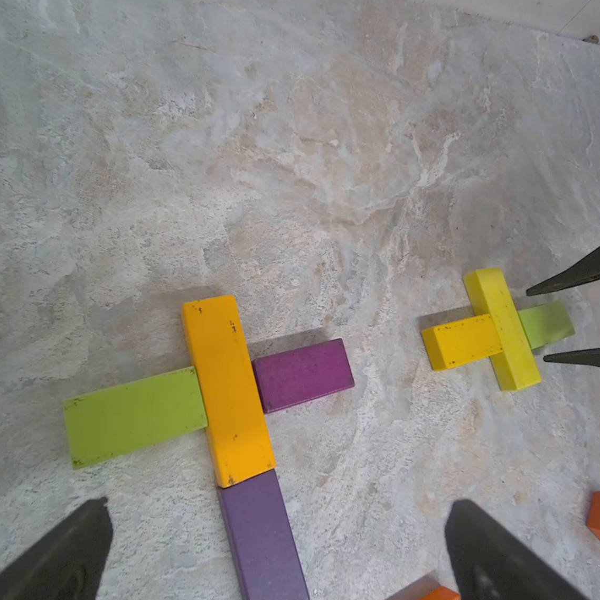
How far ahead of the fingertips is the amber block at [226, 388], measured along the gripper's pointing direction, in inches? 3
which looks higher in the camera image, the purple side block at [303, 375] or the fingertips the purple side block at [303, 375]
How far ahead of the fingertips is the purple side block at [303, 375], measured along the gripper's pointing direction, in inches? 4
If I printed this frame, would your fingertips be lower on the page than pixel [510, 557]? no
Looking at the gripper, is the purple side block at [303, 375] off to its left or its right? right
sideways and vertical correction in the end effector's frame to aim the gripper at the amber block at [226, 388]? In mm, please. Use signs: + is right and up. -27, -28
